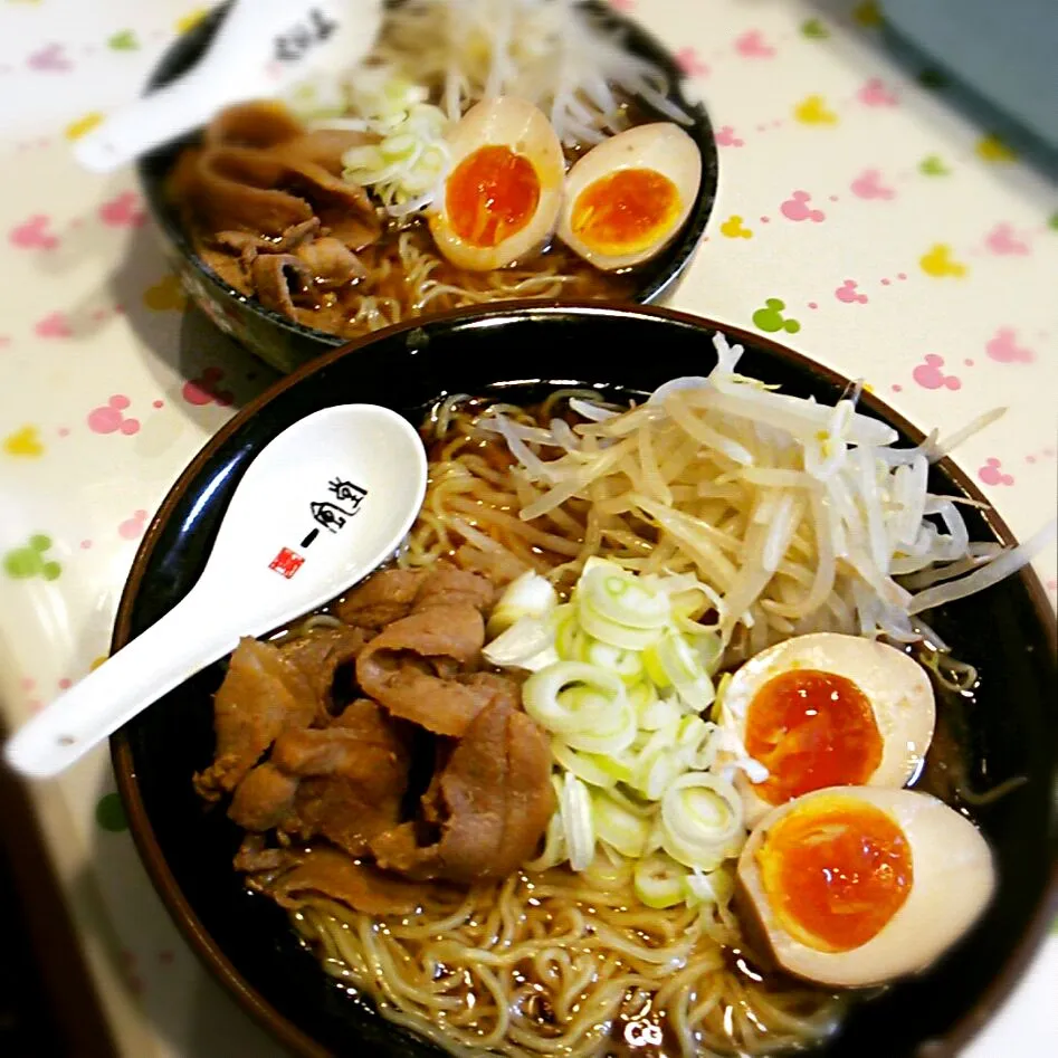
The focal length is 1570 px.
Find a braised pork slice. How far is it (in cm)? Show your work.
Location: (480, 804)
Edge pixels: (425, 878), (539, 728)
Size in pixels = sqrt((539 - 425)^2 + (878 - 728)^2) = 188 px
Physical size ≈ 3.9 cm
Depth = focal length * physical size / size in pixels = 1570 * 3.9 / 188 = 32.6 cm
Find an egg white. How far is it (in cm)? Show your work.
Location: (923, 907)
Edge pixels: (760, 934), (990, 856)
Size in pixels = sqrt((990 - 760)^2 + (934 - 856)^2) = 243 px
Physical size ≈ 5.0 cm
Depth = focal length * physical size / size in pixels = 1570 * 5.0 / 243 = 32.3 cm
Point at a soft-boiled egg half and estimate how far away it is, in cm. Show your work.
Location: (864, 883)
Edge pixels: (741, 894), (993, 869)
Size in pixels = sqrt((993 - 741)^2 + (894 - 869)^2) = 253 px
Physical size ≈ 5.3 cm
Depth = focal length * physical size / size in pixels = 1570 * 5.3 / 253 = 32.9 cm
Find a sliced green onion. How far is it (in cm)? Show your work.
Location: (581, 706)
Edge pixels: (529, 678), (635, 735)
Size in pixels = sqrt((635 - 529)^2 + (735 - 678)^2) = 120 px
Physical size ≈ 2.6 cm
Depth = focal length * physical size / size in pixels = 1570 * 2.6 / 120 = 34.0 cm
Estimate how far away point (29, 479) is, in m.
0.419
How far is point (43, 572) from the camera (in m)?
0.400
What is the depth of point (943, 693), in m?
0.361
